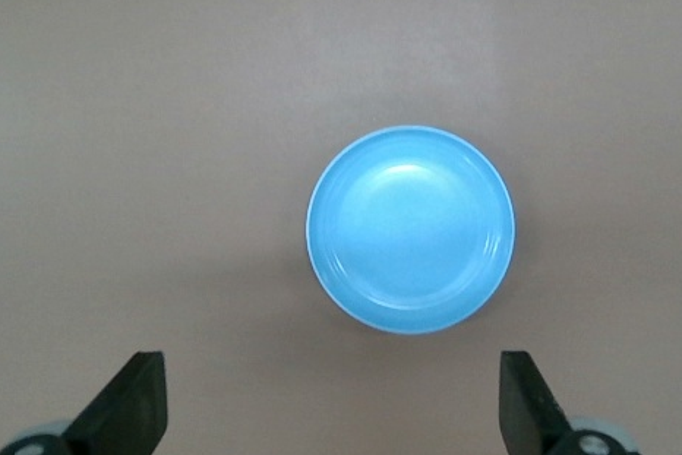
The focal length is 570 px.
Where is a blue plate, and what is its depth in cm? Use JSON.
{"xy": [410, 212], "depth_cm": 55.3}
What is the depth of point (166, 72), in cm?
55.6
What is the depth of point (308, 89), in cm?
55.6
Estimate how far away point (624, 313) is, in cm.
55.8
